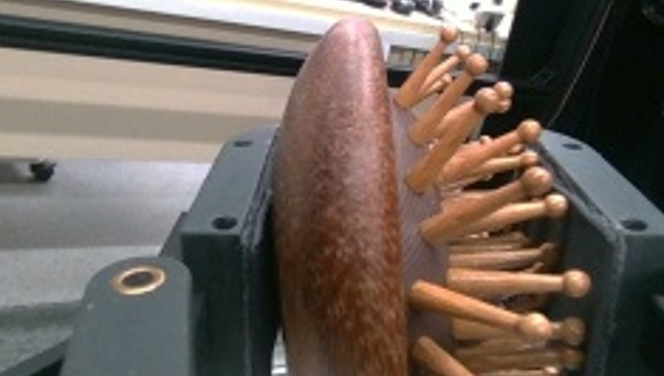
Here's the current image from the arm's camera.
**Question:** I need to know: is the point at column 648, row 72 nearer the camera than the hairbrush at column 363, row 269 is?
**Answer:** Nope

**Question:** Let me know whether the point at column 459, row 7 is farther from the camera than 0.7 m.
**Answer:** Yep

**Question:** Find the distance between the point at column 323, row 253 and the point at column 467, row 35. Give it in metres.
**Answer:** 1.60 m

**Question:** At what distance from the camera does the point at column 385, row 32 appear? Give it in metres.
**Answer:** 1.43 m

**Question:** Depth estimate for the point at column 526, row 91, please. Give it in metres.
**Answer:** 1.31 m

